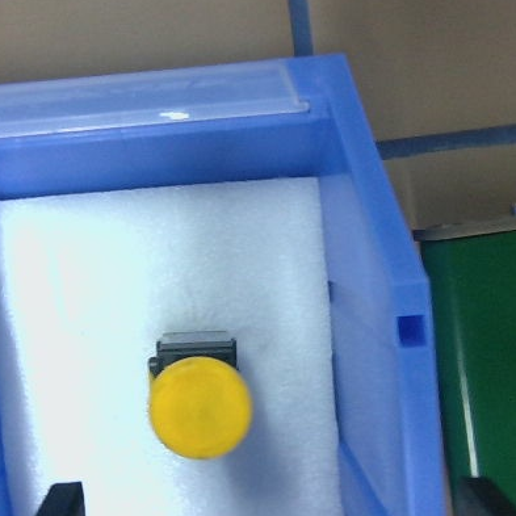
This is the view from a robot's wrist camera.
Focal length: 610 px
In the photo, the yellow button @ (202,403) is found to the left of the gripper.
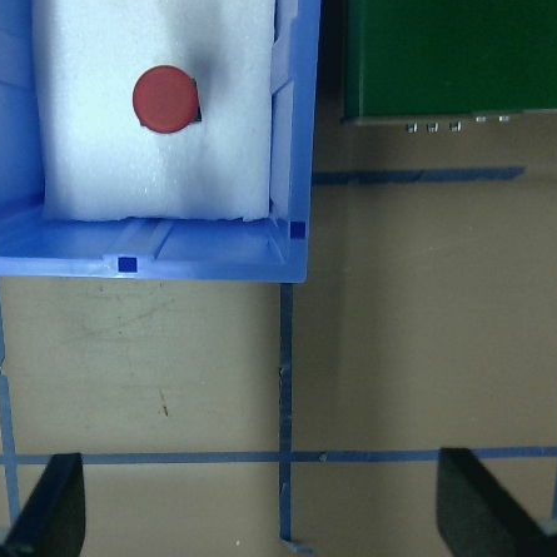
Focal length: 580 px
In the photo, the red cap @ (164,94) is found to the left of the gripper.
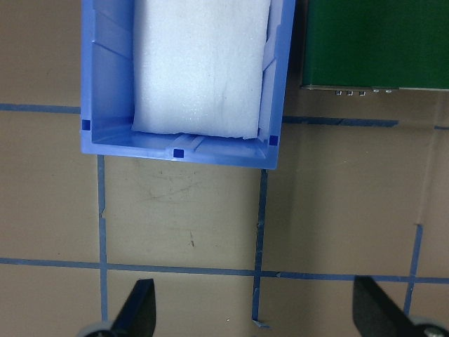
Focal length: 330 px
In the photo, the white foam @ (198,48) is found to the left of the gripper.
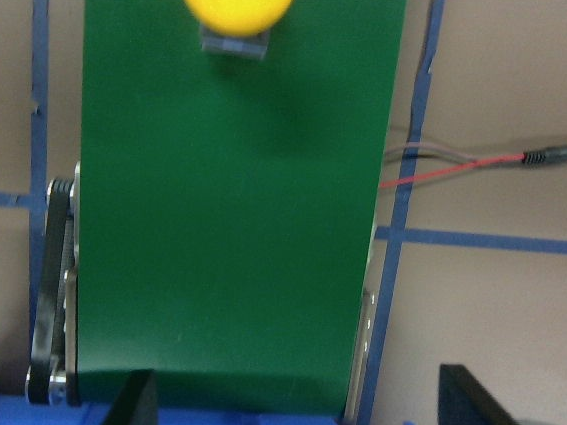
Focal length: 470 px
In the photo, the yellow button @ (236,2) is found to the left of the gripper.
